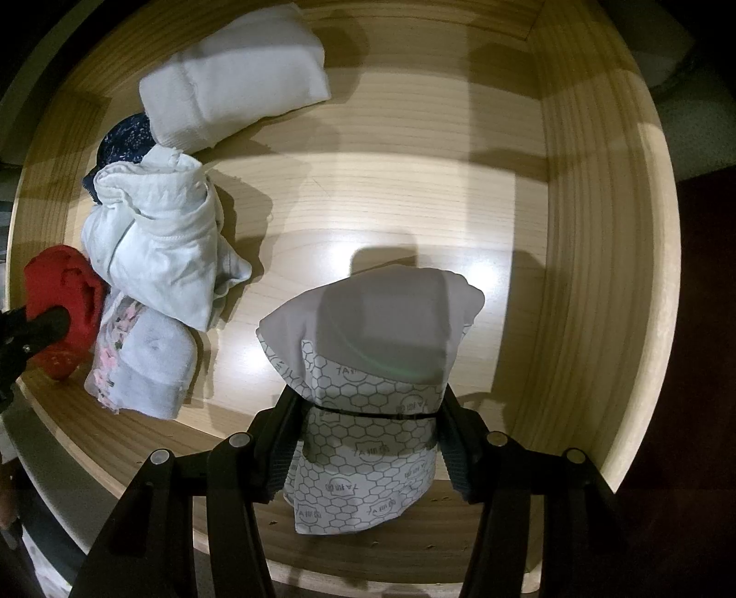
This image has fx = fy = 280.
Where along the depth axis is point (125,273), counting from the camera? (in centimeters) 13.8 centimeters, roughly.
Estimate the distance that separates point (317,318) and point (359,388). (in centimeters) They're about 2.6 centimeters apart.
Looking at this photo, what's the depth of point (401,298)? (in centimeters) Close to 9.1 centimeters.
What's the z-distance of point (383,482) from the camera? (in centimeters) That's 8.4 centimeters.
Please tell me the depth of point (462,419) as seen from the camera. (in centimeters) 8.4 centimeters or so.
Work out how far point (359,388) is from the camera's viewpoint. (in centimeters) Somewhere near 8.6 centimeters.
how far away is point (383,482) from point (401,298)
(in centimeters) roughly 6.2 centimeters
